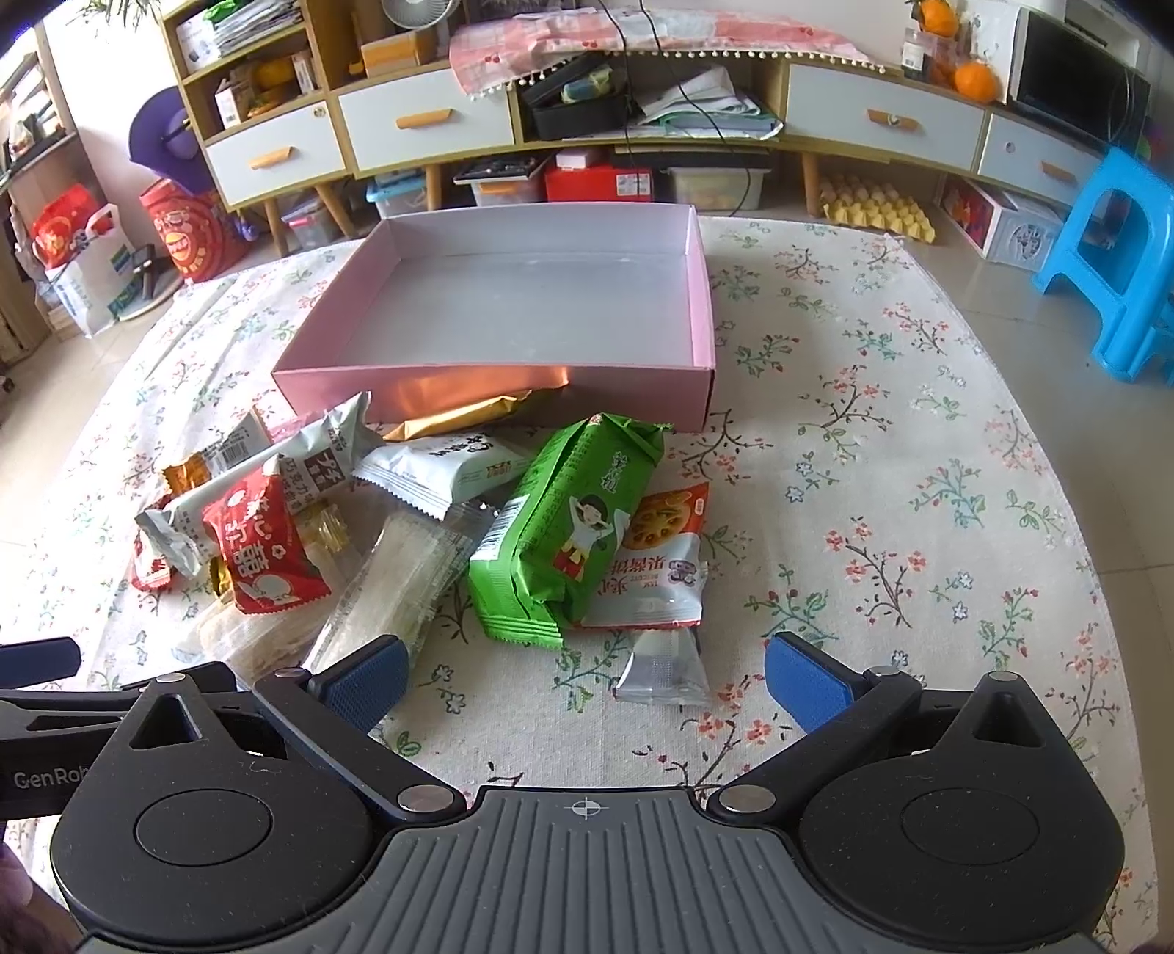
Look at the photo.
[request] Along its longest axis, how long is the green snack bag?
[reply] 0.105 m
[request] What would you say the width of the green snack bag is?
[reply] 0.046 m
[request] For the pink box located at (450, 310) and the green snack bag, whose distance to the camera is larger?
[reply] the pink box
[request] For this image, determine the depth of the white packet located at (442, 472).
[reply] 0.228 m
